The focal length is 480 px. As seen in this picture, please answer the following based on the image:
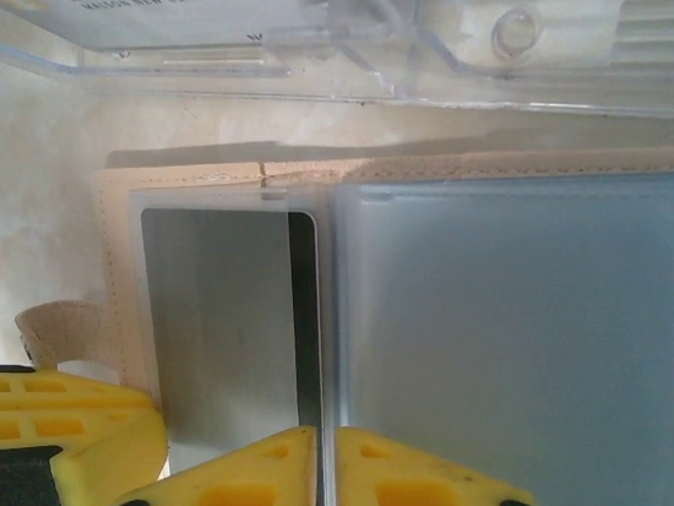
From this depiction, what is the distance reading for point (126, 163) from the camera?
0.440 ft

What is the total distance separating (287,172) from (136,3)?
0.143ft

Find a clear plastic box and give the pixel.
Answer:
(447, 42)

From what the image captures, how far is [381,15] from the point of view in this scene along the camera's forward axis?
8.3 centimetres

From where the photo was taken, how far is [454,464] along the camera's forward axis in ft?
0.240

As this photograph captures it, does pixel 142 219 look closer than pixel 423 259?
No

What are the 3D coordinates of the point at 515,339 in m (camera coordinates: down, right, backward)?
(0.015, 0.031, -0.083)

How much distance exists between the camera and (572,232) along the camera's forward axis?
0.253 ft

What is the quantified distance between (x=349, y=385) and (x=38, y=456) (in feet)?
0.207

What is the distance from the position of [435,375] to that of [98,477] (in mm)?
74

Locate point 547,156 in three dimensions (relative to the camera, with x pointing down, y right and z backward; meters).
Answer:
(-0.016, 0.036, -0.083)

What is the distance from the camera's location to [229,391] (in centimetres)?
11.9

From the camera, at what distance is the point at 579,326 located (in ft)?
0.257

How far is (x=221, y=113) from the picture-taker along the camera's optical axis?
11.5cm

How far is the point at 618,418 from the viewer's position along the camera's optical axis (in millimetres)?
77

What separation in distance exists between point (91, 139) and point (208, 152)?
46mm

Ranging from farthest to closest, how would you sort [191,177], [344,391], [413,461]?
[191,177]
[344,391]
[413,461]

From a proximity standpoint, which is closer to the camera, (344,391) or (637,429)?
(637,429)
